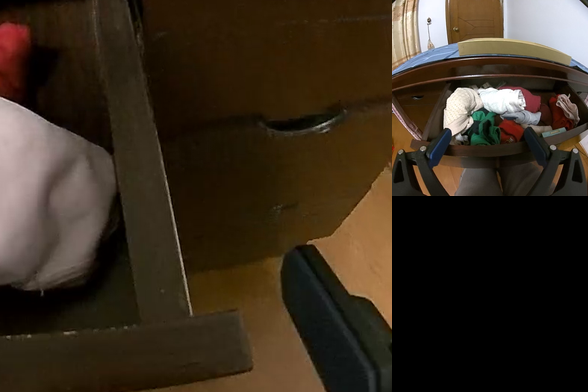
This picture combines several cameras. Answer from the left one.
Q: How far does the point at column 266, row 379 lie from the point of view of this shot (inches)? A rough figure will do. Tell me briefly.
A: Approximately 30 inches.
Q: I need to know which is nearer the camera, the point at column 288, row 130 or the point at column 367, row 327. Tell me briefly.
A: the point at column 367, row 327
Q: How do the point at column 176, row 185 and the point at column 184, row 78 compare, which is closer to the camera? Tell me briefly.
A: The point at column 184, row 78, it seems.
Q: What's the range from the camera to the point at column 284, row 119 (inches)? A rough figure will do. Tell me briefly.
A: Roughly 16 inches from the viewpoint.
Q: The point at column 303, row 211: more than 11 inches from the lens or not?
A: yes
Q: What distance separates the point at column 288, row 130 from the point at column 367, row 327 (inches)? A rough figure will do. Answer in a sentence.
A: It's about 14 inches.
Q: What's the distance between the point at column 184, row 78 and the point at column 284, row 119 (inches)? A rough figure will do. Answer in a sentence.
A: I get 5 inches.
